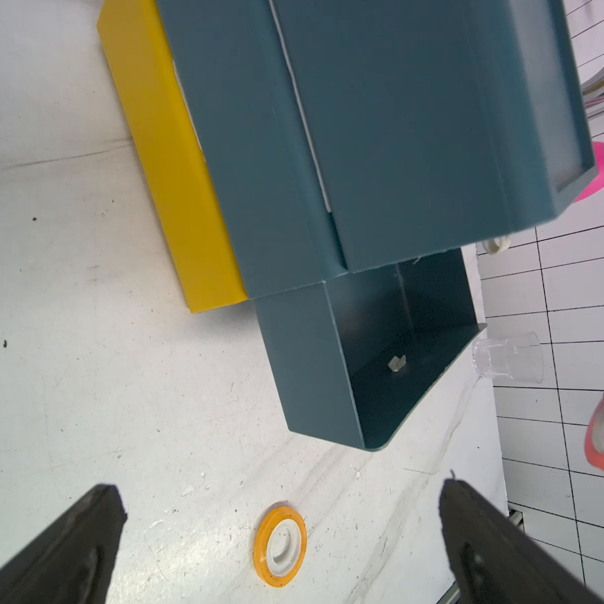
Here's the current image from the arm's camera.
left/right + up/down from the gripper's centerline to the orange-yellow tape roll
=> Needs 8mm to the right and 231mm down to point at the orange-yellow tape roll.
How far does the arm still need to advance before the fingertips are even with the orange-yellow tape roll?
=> Still 103mm.
